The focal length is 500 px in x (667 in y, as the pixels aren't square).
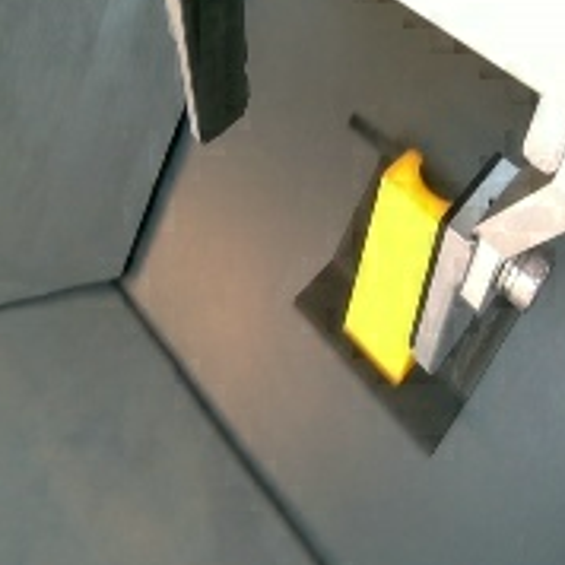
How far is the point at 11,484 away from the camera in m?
0.399

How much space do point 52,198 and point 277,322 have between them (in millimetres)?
220

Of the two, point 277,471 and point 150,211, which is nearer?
point 277,471

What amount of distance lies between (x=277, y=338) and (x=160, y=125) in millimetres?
171

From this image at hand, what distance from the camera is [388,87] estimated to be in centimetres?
34.9

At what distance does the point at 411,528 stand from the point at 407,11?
0.271 metres

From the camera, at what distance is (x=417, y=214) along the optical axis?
9.95 inches

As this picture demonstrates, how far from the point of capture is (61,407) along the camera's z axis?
428 mm

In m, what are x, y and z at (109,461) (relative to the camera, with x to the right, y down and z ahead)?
(-0.143, 0.112, 0.407)

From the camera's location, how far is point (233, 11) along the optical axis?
0.143 m

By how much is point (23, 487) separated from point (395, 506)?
295 millimetres

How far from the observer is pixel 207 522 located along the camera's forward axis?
0.385 m

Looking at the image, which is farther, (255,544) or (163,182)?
(163,182)

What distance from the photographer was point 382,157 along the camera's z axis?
1.134 feet

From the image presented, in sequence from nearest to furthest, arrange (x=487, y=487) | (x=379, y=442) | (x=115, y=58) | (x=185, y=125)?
1. (x=487, y=487)
2. (x=379, y=442)
3. (x=115, y=58)
4. (x=185, y=125)

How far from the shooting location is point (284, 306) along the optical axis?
39.3 cm

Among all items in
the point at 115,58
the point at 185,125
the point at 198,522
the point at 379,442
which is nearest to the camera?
the point at 379,442

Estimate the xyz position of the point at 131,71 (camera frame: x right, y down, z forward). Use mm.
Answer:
(-124, -130, 414)

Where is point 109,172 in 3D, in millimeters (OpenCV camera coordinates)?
(-151, -72, 439)

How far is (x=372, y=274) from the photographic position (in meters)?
0.296

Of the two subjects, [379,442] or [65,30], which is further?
[65,30]

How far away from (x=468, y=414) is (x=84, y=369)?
32.4 cm

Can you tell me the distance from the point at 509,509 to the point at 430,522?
0.053m
